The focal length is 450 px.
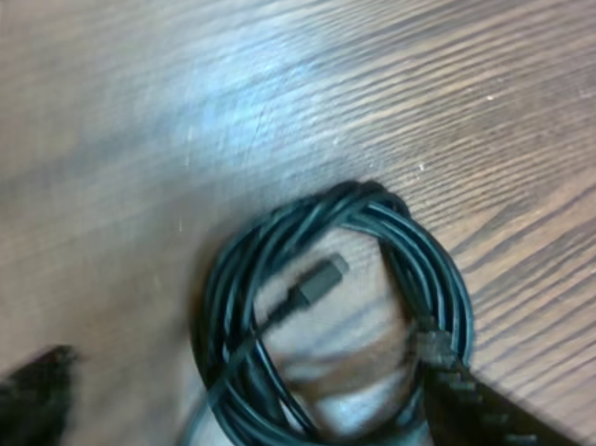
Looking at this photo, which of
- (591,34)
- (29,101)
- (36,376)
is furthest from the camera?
(591,34)

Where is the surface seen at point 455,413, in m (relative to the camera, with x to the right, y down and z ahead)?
(0.028, 0.034, 0.082)

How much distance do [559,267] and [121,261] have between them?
19.2 centimetres

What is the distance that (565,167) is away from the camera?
208 mm

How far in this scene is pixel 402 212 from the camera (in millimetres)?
183

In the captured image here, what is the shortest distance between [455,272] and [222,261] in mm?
94

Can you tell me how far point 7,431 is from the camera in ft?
0.214

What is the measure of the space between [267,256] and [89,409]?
9.9 centimetres

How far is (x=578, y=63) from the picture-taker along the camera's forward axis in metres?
0.206

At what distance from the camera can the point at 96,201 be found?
0.173 metres

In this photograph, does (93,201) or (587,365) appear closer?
(93,201)

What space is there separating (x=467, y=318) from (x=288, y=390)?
0.255 feet

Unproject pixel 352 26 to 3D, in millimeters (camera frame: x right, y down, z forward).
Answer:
(22, -82, 187)

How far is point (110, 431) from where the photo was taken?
0.179 metres

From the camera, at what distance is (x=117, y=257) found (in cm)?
17.6

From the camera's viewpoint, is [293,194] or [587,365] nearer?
[293,194]

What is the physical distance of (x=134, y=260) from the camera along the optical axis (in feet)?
0.581

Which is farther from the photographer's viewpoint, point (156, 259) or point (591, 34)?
point (591, 34)

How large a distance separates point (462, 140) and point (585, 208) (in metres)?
0.066

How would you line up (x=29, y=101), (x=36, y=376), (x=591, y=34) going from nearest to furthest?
(x=36, y=376), (x=29, y=101), (x=591, y=34)

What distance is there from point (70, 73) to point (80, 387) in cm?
12.9

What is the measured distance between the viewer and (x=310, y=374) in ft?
0.633

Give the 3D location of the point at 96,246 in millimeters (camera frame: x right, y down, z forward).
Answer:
(-82, 10, 174)
